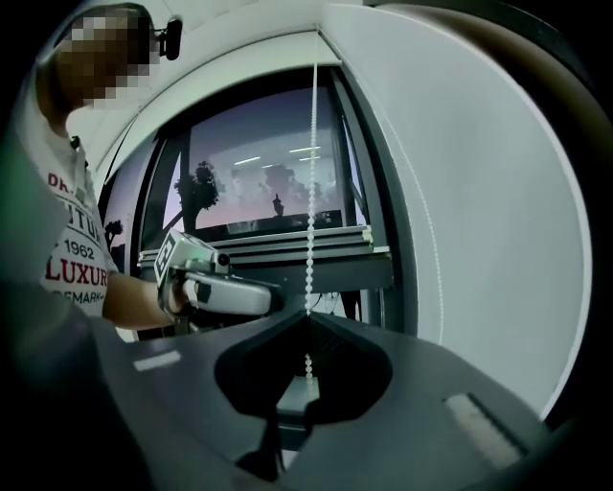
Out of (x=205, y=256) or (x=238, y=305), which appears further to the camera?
(x=205, y=256)

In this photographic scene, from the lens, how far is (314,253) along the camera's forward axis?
0.29 meters

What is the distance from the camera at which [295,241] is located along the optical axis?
0.31m

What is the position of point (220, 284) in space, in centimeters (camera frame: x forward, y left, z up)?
(12.0, 8.3, -4.0)

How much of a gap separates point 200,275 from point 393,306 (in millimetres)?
356

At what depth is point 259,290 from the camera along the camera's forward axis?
11.8cm

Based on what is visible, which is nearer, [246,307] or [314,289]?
[246,307]

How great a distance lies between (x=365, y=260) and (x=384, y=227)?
0.08 metres

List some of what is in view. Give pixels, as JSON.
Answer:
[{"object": "plain white wall panel", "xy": [478, 221]}, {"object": "white bead chain", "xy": [311, 200]}, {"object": "window glass", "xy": [260, 182]}]

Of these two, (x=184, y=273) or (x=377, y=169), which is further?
(x=377, y=169)

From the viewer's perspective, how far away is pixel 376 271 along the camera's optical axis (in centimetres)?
28.4

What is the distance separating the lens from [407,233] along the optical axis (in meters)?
0.24

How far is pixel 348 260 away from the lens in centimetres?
29.2

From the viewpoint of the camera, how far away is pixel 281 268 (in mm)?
304

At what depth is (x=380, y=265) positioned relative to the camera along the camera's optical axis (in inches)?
11.19

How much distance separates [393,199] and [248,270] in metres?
0.34

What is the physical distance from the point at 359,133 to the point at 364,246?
290 millimetres

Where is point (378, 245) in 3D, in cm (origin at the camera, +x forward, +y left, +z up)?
(27.4, -14.0, -0.6)
